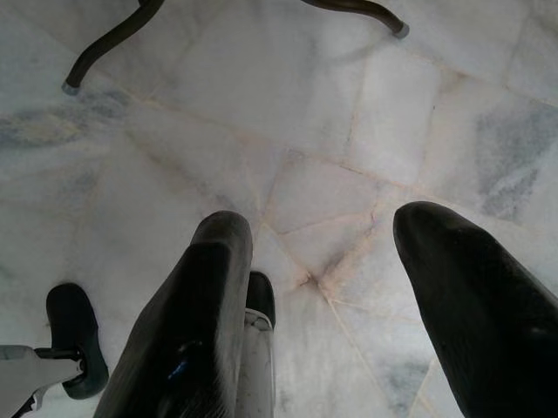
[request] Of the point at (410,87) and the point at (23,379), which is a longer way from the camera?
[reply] point at (410,87)
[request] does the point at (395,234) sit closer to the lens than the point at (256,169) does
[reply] Yep.
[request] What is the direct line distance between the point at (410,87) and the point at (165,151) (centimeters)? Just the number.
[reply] 46.9
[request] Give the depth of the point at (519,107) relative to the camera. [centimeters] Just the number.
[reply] 67.1
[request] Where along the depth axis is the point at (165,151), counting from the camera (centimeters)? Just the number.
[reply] 63.4
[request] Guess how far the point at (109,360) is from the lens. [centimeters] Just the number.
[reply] 60.5
